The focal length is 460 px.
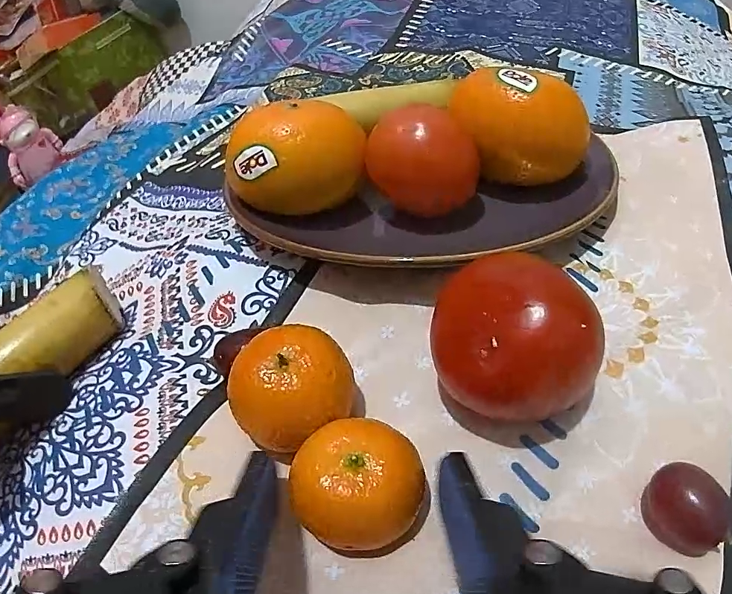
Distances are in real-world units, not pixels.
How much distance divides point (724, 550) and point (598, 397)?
63mm

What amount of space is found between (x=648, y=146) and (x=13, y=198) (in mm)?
1109

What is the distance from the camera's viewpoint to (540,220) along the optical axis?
0.576ft

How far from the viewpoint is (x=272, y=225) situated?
191mm

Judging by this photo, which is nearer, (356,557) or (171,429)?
(356,557)

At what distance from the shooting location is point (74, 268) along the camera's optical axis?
227mm

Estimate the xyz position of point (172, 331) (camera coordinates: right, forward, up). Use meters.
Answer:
(-0.078, 0.174, -0.013)

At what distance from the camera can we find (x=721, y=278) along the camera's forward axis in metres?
0.14

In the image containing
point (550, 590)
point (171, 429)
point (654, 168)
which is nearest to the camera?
point (550, 590)

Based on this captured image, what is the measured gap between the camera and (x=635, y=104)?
0.847ft

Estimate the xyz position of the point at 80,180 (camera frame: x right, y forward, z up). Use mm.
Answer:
(-235, 324, 105)

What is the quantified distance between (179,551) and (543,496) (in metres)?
0.09

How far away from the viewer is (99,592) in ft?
0.18

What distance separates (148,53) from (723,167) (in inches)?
68.03

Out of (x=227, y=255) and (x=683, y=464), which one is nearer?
(x=683, y=464)

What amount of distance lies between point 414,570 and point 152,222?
0.24 m

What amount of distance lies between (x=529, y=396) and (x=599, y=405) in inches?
1.42

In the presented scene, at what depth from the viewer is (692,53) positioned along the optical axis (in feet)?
0.98

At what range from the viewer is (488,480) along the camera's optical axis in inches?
4.60

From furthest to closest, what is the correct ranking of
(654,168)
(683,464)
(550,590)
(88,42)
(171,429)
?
(88,42)
(654,168)
(171,429)
(683,464)
(550,590)

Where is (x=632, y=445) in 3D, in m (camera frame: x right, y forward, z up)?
(0.078, 0.113, -0.041)

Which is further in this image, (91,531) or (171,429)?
(171,429)

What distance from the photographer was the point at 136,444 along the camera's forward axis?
0.441ft
